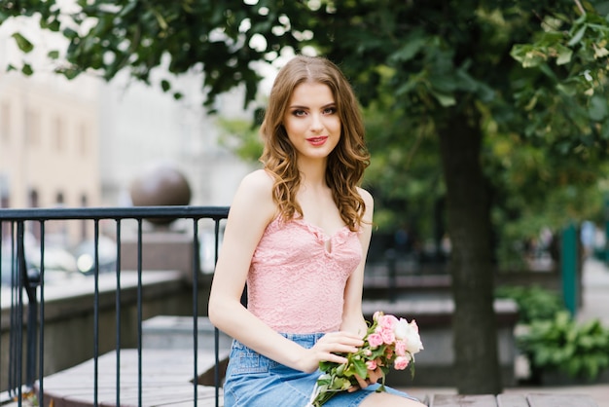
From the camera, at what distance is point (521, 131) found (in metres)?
6.13

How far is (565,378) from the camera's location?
9.80 m

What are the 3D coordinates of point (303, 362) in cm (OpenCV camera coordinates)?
(0, 49, 276)

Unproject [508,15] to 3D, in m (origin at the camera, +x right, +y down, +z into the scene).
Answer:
(1.35, -1.25, 5.98)

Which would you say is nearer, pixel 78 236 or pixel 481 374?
pixel 481 374

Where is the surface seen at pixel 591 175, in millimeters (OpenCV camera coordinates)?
(4356, -422, 13703)

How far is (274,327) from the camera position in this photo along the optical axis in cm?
289

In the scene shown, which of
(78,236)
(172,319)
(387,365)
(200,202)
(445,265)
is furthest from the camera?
(200,202)

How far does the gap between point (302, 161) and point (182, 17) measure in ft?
10.3

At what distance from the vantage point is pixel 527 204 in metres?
16.8

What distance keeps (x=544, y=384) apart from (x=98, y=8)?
6.54 metres

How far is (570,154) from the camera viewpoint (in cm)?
700

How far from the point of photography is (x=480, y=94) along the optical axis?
207 inches

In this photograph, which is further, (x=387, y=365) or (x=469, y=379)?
(x=469, y=379)

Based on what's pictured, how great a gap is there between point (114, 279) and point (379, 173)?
9.04 metres

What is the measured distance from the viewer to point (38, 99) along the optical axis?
1902 inches

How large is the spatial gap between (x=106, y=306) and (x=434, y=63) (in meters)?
4.06

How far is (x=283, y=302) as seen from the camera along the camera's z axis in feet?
9.51

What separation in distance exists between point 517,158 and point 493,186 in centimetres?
260

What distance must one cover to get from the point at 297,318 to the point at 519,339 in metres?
7.81

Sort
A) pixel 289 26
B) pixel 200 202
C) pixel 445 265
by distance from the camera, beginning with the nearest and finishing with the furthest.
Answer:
pixel 289 26 < pixel 445 265 < pixel 200 202

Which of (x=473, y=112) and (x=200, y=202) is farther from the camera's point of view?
(x=200, y=202)

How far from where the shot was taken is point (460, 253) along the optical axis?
7297mm
